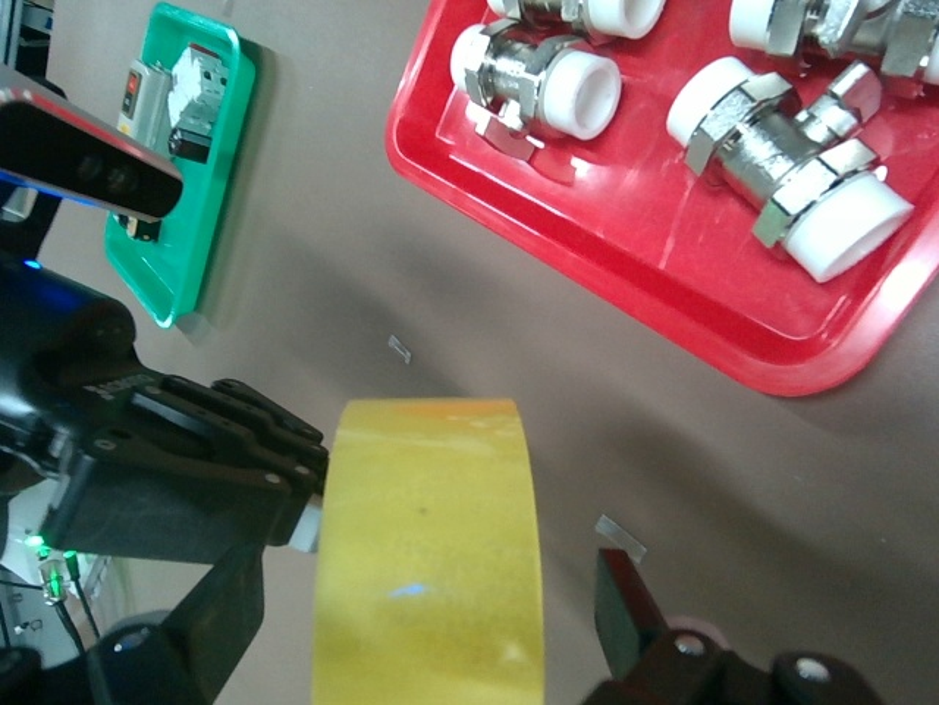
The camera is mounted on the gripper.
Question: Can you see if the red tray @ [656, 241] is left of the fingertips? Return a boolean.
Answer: false

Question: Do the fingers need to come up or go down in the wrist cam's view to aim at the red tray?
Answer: up

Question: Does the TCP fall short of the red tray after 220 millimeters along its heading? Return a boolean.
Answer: false

